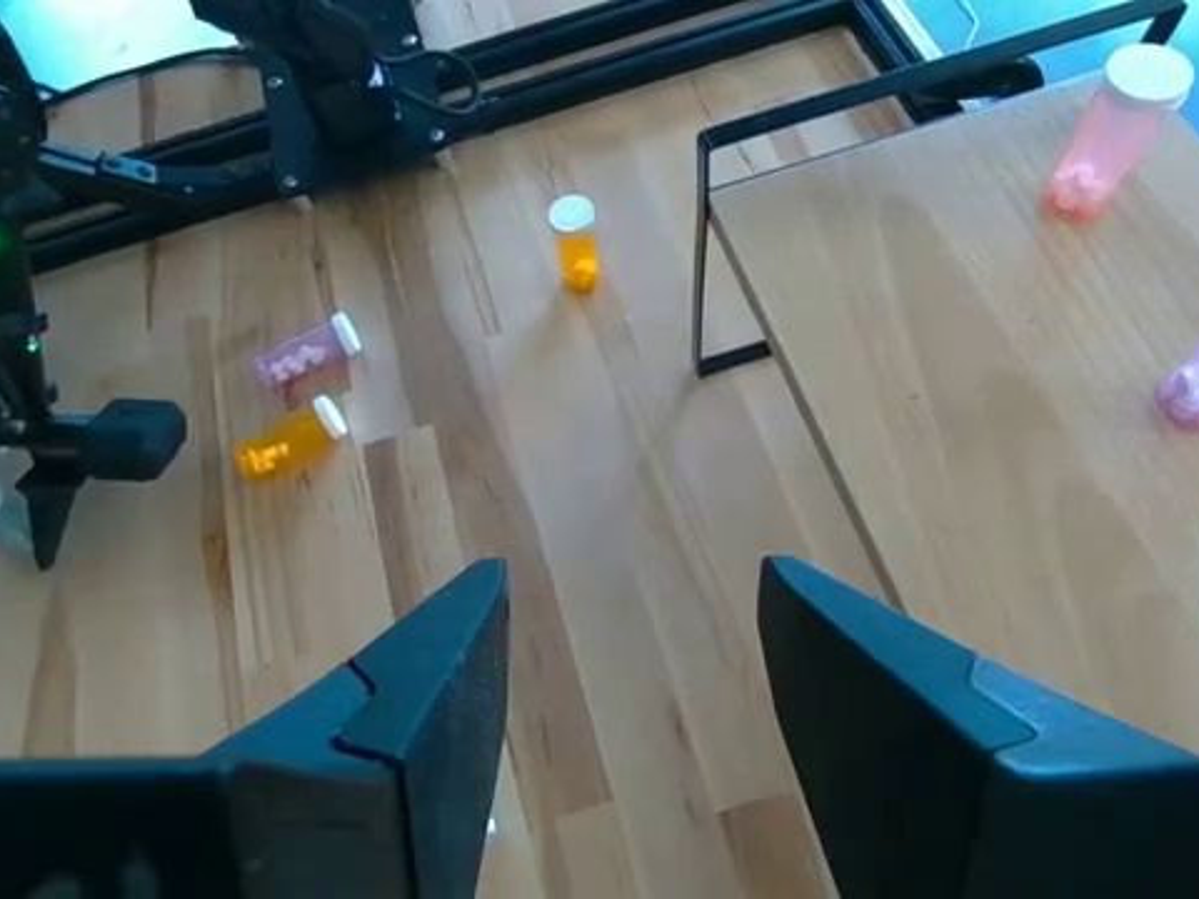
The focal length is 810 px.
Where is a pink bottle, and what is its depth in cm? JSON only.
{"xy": [1145, 86], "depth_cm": 26.8}
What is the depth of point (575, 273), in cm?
50.2
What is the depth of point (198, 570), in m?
0.46
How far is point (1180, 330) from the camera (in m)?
0.29
